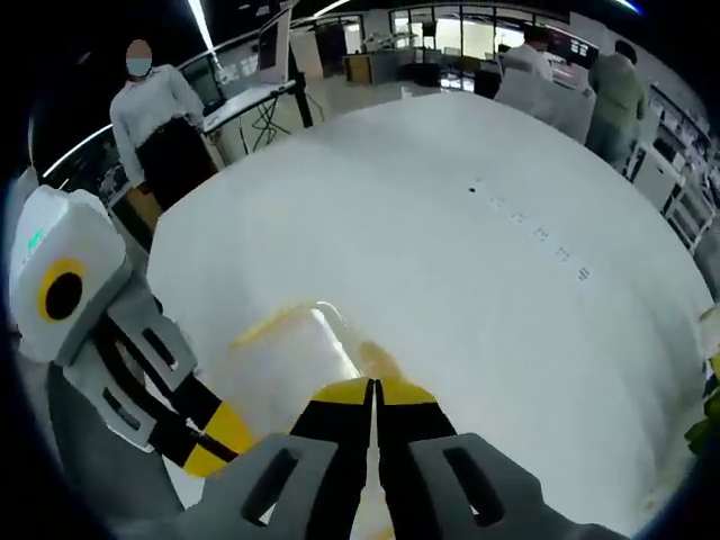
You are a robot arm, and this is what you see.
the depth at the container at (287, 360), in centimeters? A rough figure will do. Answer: Approx. 22 cm.
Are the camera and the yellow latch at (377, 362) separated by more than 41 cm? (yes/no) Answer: No.
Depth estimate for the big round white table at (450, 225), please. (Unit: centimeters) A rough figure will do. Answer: Approx. 29 cm.
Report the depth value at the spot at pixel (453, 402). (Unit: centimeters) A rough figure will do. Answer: Approx. 18 cm.
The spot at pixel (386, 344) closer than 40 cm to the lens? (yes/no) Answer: Yes.
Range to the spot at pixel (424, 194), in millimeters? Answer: Approx. 334 mm.
